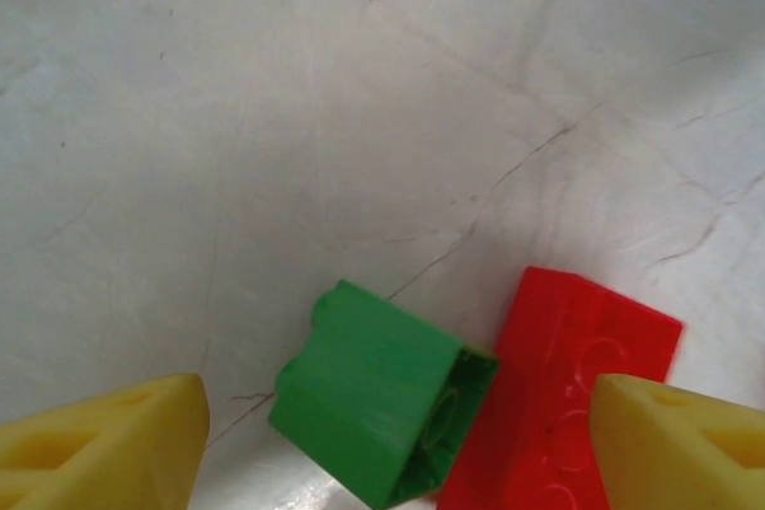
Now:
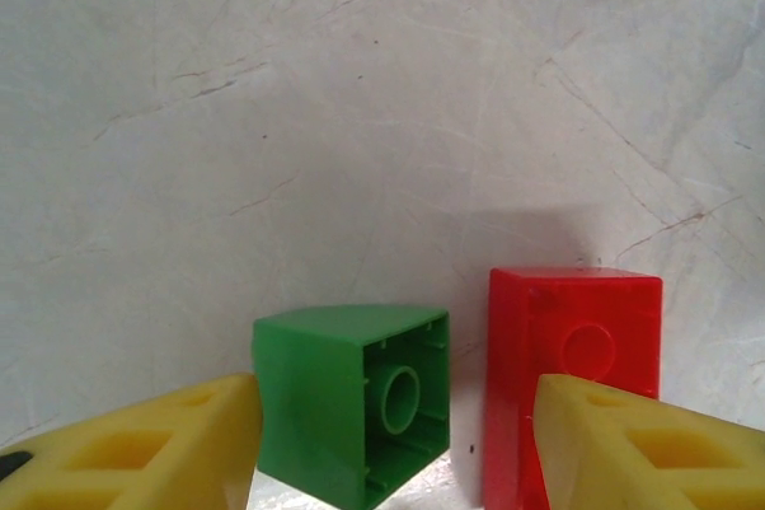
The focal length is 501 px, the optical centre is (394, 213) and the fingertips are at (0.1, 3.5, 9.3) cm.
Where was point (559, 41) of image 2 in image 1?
out of view
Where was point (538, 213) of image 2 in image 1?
[397, 163]
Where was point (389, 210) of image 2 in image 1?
[231, 196]
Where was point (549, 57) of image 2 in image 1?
out of view
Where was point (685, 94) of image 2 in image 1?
[525, 8]
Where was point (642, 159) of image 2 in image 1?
[495, 84]
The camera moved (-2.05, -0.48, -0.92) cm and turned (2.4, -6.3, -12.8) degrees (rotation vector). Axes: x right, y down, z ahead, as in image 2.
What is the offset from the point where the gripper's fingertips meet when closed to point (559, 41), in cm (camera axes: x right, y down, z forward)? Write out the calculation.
Match in image 1: out of view, so can't triangulate
Depth by eye ≈ 12.5 cm
Right of the camera = (x - centre x) × depth / focal length = (559 - 394) × 12.5 / 501 = 4.1 cm
Down from the camera = (y - centre y) × depth / focal length = (41 - 213) × 12.5 / 501 = -4.3 cm
From the fingertips = (right, down, depth) - fingertips = (4.1, -4.3, 12.5) - (0.1, 3.5, 9.3) = (4.0, -7.8, 3.2) cm
Would the fingertips close on that exact spot? no
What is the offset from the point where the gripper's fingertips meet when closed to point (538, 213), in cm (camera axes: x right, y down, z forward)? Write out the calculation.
Match in image 1: (397, 163)
Lens distortion: small
Corrected for the turn = (397, 163) rotated by (-2.4, 6.3, 12.8) degrees = (461, 192)
Disparity in x = 461 - 538 = -77 px
Pixels from centre = 461 - 394 = 67 px
Depth = (focal length × move right - pixels from centre × move ahead) / disparity = (501 × (-2.05) - 67 × (-0.92)) / (-77) = (-1027.05 - (-61.64)) / (-77) = -965.41 / (-77) = 12.5 cm
Right of the camera = (x - centre x) × depth / focal length = (538 - 394) × 12.5 / 501 = 3.6 cm
Down from the camera = (y - centre y) × depth / focal length = (213 - 213) × 12.5 / 501 = 0.0 cm
From the fingertips = (right, down, depth) - fingertips = (3.6, 0.0, 12.5) - (0.1, 3.5, 9.3) = (3.5, -3.5, 3.2) cm
Would the fingertips close on that exact spot? no
